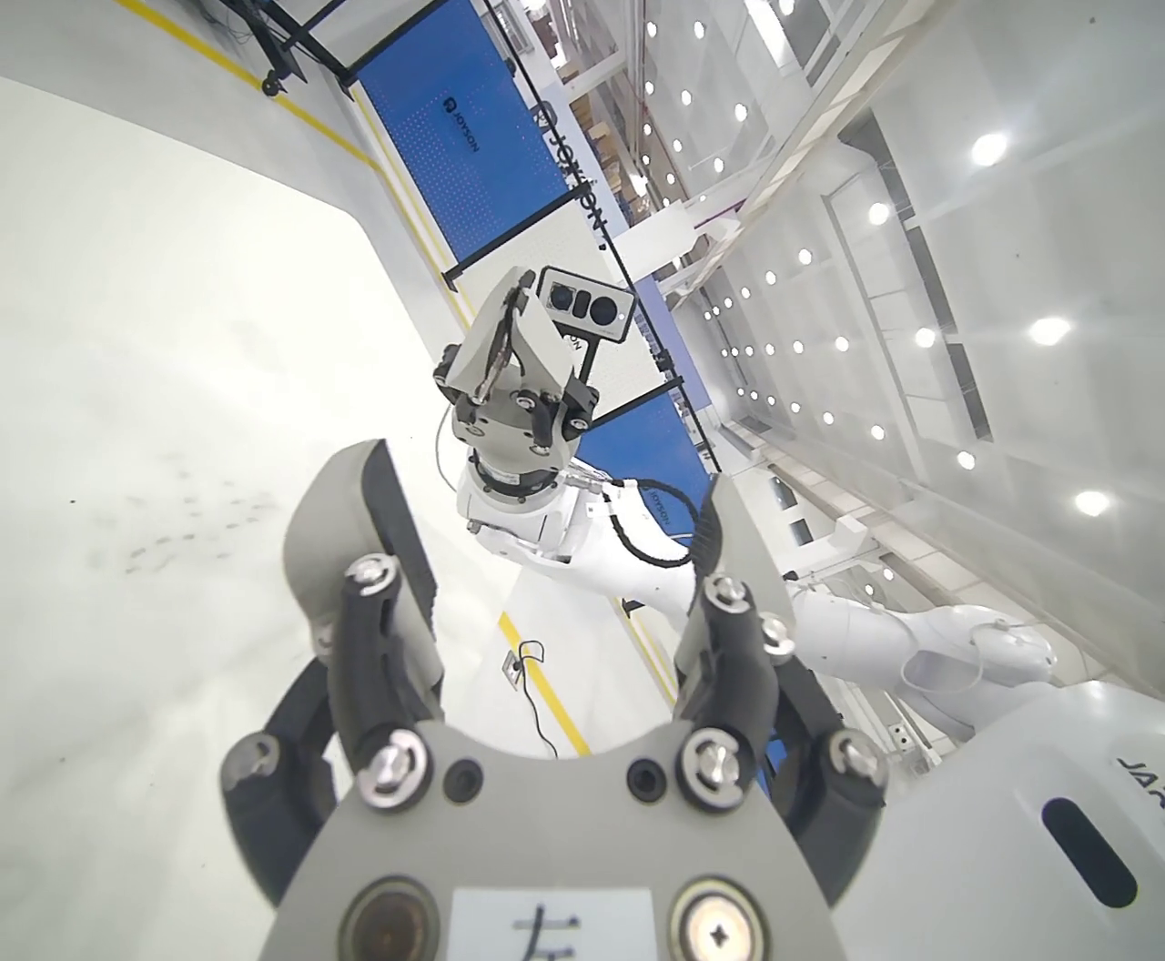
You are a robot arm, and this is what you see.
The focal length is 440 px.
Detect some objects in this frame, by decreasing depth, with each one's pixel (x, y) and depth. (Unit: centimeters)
blue perforated panel: [651, 440], 301.5 cm
round ceiling light: [989, 148], 278.3 cm
blue perforated panel: [454, 113], 264.6 cm
black metal stand: [278, 33], 199.1 cm

